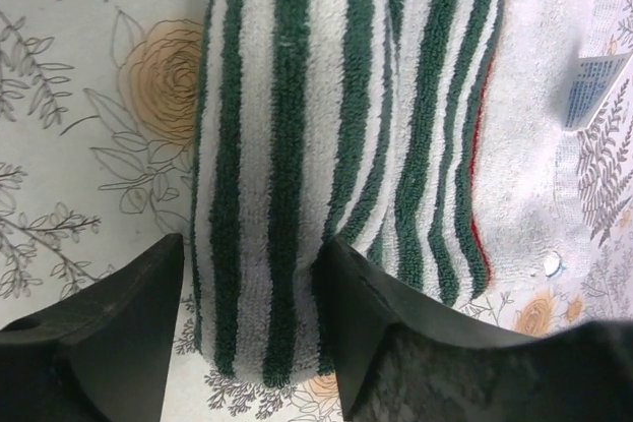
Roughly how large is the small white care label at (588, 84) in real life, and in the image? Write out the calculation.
True size ≈ 3.7 cm
Edges: (564, 127), (605, 56)
Apparent size = √((605 − 564)² + (127 − 56)²) = 82 px
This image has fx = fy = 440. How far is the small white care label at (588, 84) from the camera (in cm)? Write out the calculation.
Distance from the camera = focal length × true size ÷ apparent size = 440 × 3.7 ÷ 82 = 19.9 cm
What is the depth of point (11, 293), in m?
0.132
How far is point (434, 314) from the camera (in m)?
0.081
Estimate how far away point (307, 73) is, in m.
0.116
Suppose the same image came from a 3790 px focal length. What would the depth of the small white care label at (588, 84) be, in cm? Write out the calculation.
Distance from the camera = focal length × true size ÷ apparent size = 3790 × 3.7 ÷ 82 = 171.0 cm
